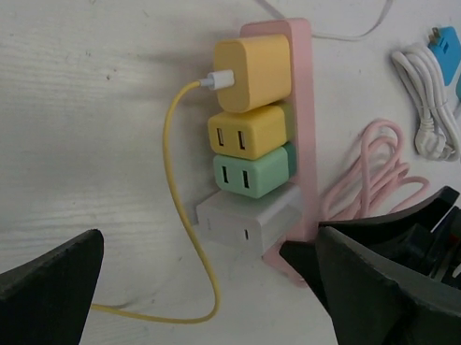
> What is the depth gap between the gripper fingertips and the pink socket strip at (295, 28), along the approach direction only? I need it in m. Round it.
0.14 m.
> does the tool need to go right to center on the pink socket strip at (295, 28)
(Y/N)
Y.
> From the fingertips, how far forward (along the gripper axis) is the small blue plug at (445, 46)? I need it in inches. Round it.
13 in.
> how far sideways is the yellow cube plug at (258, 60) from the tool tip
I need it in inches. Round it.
Right 1 in.
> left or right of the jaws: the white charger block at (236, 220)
Right.
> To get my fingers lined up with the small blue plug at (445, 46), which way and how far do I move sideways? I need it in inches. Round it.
Right 11 in.
